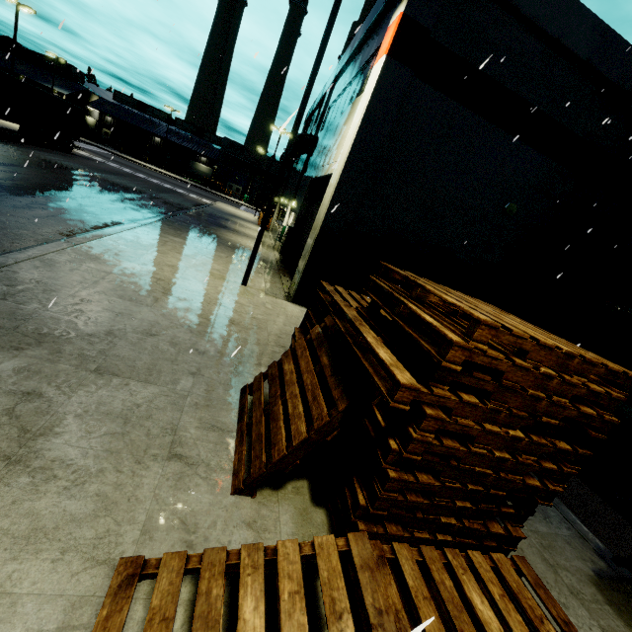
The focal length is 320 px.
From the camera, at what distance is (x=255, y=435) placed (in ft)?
12.5

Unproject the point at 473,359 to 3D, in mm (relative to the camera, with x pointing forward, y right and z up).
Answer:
(2408, 1200, -335)

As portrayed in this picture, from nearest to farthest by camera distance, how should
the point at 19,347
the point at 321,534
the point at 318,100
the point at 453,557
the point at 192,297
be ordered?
the point at 453,557, the point at 321,534, the point at 19,347, the point at 192,297, the point at 318,100

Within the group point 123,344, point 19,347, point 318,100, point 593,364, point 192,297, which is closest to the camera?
point 593,364

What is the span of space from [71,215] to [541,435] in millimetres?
14291

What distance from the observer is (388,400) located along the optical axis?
244 cm

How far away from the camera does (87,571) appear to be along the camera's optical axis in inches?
90.9

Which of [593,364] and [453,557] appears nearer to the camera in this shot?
[593,364]

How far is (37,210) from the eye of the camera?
10.2 metres

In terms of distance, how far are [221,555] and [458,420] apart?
216 centimetres

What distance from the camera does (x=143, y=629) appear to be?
2012 millimetres

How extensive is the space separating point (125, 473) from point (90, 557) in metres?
0.77

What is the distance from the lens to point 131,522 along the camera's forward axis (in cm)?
271

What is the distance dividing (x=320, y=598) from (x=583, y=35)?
14.6 meters

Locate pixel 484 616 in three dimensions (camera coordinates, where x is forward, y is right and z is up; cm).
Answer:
(257, 137, -245)

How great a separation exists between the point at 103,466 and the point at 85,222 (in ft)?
36.1

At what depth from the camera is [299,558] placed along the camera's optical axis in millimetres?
2494

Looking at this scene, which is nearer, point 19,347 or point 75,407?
point 75,407

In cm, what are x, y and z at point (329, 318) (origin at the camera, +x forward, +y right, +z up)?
(476, 20, -4)

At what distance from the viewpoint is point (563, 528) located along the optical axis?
4.94 metres

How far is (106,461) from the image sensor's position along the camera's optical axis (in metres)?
3.12

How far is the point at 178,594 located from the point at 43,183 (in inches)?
711
